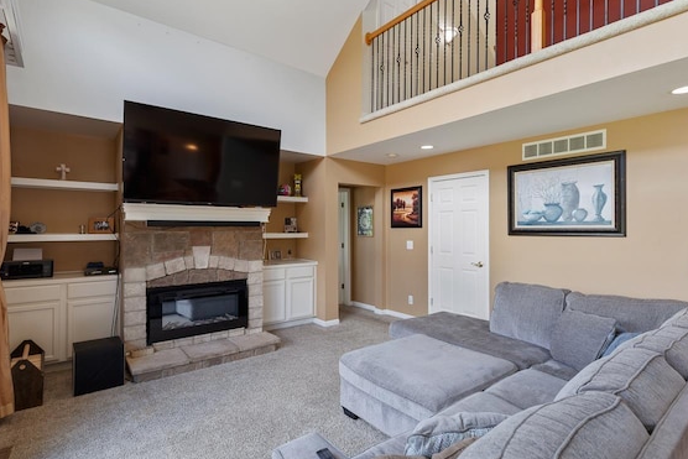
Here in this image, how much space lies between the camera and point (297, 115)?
4.78 m

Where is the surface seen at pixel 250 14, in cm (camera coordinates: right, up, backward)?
(-104, 240, -401)

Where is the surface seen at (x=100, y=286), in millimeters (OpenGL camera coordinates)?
(-2478, -579, -3683)

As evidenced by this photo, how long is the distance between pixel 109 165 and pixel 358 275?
396 centimetres

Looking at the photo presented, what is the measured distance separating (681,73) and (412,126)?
6.65 feet

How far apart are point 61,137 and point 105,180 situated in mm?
588

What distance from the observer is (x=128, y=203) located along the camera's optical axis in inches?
135

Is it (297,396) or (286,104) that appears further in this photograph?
(286,104)

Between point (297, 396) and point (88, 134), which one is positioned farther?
point (88, 134)

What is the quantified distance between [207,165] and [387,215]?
296cm

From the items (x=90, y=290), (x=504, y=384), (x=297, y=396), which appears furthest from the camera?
(x=90, y=290)

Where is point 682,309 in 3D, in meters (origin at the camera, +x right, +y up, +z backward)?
(2.29, -0.54, -2.45)

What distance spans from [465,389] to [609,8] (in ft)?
12.5

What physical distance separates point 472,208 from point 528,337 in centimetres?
202

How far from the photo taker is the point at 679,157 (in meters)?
3.05

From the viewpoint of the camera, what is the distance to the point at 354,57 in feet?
15.1

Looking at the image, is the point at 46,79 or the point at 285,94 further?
the point at 285,94

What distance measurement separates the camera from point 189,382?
3.23m

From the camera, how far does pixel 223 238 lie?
168 inches

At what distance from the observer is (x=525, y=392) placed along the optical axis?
2.03 meters

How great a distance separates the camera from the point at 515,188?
4138 mm

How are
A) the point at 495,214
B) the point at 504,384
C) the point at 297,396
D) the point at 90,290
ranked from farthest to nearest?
the point at 495,214 > the point at 90,290 > the point at 297,396 > the point at 504,384

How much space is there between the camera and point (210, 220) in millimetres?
4008
